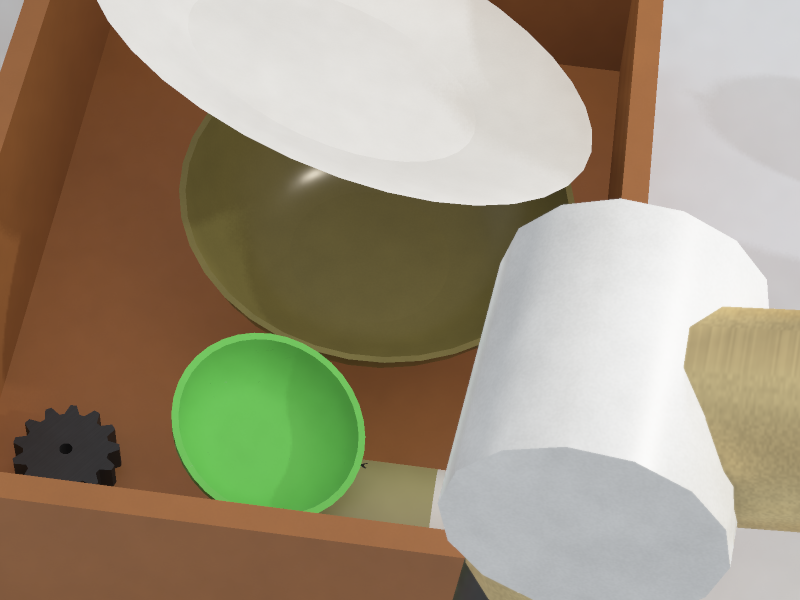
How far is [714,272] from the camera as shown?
1.853 ft

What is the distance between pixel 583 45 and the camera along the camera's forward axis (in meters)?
1.176

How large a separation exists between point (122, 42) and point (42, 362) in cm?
21.6

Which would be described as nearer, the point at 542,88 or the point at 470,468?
the point at 470,468

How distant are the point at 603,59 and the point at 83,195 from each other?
0.288 m

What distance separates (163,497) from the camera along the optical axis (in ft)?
2.860

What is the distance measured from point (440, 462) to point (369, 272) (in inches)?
3.95

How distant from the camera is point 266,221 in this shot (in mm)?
1066

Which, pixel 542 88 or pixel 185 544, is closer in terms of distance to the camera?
pixel 185 544

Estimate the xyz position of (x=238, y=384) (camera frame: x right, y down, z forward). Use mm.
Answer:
(-70, 36, 952)

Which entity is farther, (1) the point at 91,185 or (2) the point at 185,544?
(1) the point at 91,185

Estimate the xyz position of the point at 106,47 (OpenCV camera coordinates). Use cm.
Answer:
(-15.8, -13.6, 118.5)

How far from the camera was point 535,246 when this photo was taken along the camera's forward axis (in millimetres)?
577

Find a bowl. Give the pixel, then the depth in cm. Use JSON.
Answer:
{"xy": [267, 424], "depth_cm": 95.1}

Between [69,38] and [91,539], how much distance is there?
1.019 feet

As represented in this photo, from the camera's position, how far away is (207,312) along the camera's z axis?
1077mm

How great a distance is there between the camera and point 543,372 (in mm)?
542

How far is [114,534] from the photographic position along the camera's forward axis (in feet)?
2.886
